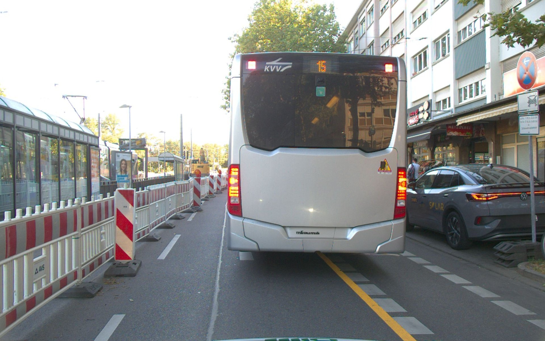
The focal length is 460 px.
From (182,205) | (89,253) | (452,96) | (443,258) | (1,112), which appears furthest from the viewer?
(452,96)

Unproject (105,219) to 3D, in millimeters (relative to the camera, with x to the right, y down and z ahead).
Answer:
(-2510, 721, 6717)

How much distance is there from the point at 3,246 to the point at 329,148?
3945 millimetres

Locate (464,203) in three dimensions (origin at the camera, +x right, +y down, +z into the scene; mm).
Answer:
(3566, 638, 8698)

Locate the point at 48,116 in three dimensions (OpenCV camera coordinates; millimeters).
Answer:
(-6071, -1299, 12165)

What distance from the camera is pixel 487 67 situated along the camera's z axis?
63.9 feet

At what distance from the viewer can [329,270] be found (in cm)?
651

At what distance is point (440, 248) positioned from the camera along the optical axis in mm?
9342

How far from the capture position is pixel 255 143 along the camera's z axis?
20.4 feet

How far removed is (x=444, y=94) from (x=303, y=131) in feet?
69.8

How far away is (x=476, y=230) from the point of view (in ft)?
27.7

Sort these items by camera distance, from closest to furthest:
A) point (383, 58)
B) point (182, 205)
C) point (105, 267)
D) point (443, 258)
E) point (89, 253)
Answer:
point (89, 253), point (383, 58), point (105, 267), point (443, 258), point (182, 205)

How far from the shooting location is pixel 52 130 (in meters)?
11.8

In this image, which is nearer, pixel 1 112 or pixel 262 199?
pixel 262 199

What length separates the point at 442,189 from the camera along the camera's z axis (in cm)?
980

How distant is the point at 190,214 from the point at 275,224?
9.97 meters

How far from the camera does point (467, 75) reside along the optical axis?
2188 centimetres

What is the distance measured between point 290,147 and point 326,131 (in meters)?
0.56

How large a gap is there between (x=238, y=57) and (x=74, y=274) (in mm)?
3340

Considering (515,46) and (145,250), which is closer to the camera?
(515,46)

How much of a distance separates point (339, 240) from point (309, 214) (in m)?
0.53

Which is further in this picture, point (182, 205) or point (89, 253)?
point (182, 205)

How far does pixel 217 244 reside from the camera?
9.34m
